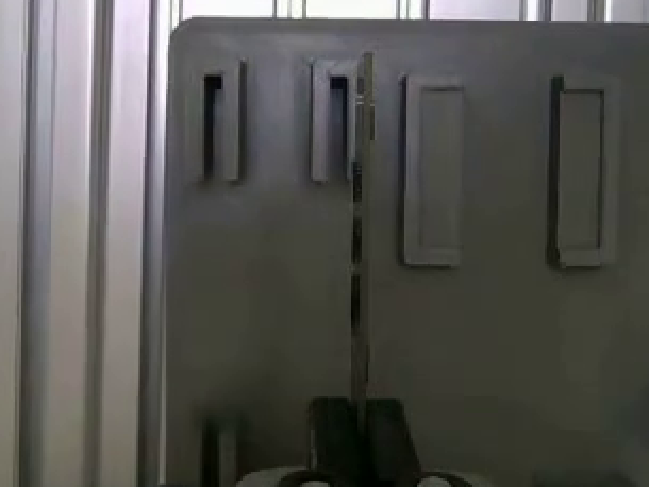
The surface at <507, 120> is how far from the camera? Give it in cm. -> Around 26cm.
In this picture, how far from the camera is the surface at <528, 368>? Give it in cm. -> Around 27cm.
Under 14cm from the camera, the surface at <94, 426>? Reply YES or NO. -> NO.
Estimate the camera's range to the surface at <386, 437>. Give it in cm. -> Around 14cm.
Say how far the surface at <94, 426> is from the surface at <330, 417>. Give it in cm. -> Around 15cm.
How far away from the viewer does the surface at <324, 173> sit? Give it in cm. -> Around 26cm.
